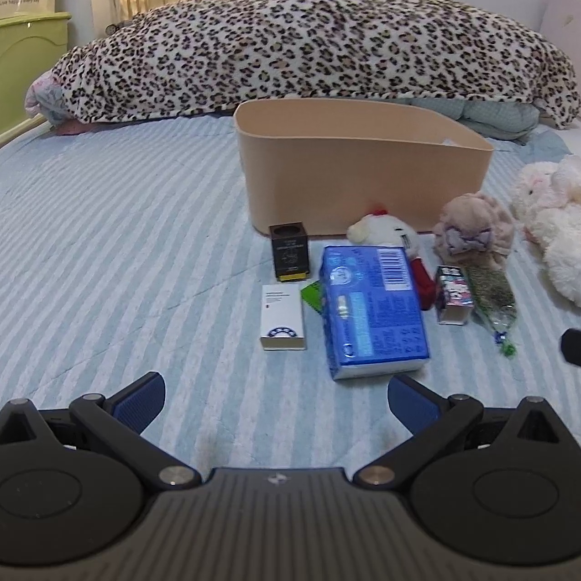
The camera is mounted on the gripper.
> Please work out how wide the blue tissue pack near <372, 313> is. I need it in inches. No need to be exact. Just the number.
3
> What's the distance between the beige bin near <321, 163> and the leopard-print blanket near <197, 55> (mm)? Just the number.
590
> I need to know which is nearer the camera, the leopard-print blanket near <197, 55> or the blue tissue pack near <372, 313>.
blue tissue pack
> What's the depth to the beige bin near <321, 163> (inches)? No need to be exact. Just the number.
12
